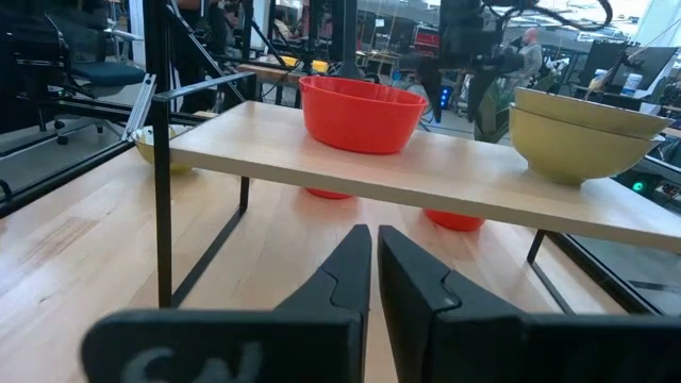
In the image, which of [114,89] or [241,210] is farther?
[114,89]

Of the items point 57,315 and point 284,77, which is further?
point 284,77

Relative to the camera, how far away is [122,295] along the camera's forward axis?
1.000 feet

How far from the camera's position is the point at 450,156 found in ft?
1.10

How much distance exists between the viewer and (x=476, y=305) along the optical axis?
0.06 m

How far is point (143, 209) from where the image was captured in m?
0.44

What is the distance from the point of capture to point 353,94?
1.217 feet

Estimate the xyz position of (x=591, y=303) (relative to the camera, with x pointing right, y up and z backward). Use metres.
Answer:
(0.301, -0.134, -0.410)

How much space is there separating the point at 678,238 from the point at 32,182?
0.69 meters

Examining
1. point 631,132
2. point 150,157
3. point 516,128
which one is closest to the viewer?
point 631,132

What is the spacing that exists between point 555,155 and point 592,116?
0.139 feet

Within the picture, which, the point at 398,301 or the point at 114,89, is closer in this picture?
the point at 398,301

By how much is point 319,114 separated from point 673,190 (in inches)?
141.17

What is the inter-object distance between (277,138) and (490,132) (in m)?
0.58

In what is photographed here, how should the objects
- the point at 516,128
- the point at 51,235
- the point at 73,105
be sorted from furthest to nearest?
the point at 73,105, the point at 51,235, the point at 516,128

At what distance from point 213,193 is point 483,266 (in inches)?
15.32

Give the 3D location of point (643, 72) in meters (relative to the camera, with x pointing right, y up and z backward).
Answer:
(2.371, 0.932, -2.672)

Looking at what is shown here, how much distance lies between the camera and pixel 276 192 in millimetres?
548

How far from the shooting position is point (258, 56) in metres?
2.55

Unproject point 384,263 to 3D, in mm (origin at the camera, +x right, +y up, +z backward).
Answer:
(12, -19, -94)

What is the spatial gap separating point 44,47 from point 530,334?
987mm

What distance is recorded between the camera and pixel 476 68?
1.665 feet

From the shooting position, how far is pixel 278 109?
409 mm
